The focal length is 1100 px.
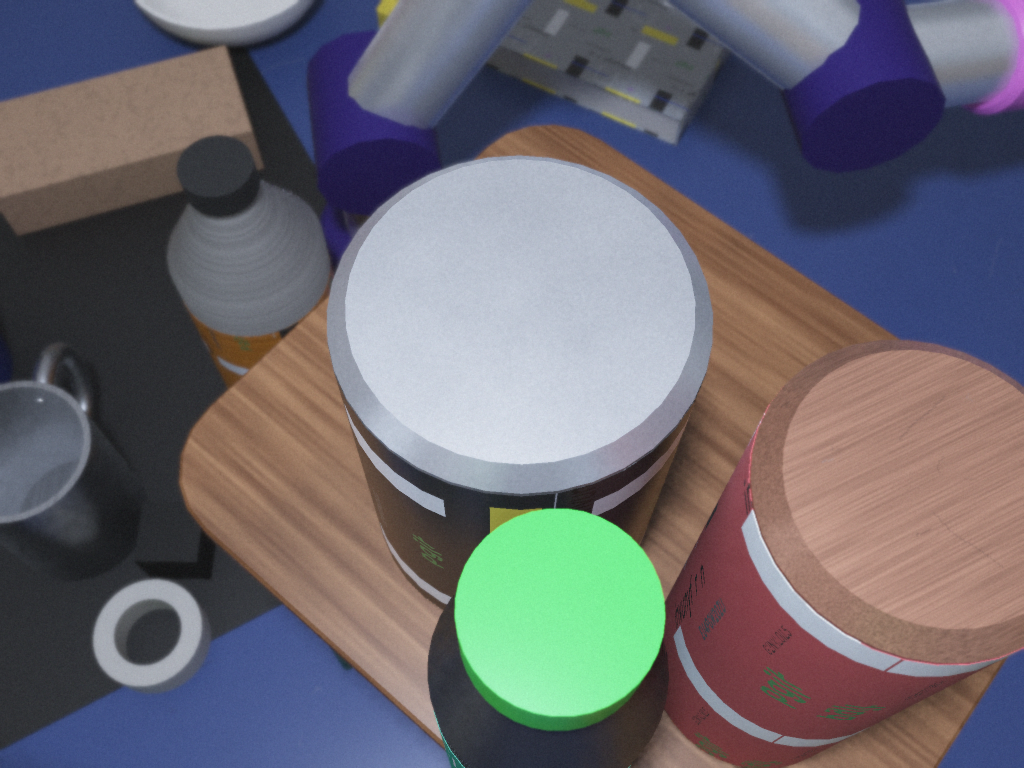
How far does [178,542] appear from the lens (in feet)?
1.746

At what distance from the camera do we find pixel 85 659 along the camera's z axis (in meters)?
0.537

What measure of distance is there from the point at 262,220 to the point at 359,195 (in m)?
0.086

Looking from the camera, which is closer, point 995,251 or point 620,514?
point 620,514

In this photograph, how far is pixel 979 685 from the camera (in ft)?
0.937

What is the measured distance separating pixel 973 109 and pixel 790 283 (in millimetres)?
227

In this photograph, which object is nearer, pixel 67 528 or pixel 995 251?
pixel 67 528

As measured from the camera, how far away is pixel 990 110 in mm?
494

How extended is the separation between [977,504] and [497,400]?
0.081 metres

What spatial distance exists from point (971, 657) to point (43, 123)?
0.611 m

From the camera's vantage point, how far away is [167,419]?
1.947ft

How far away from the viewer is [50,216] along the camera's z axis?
2.093ft

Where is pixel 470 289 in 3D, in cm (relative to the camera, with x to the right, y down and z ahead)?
(-0.8, -1.8, 20.8)

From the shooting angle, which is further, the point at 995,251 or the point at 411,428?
the point at 995,251

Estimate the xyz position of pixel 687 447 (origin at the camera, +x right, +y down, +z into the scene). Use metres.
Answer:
(0.050, 0.018, 0.314)

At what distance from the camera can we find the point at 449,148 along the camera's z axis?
676 mm

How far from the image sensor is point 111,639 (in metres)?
0.523
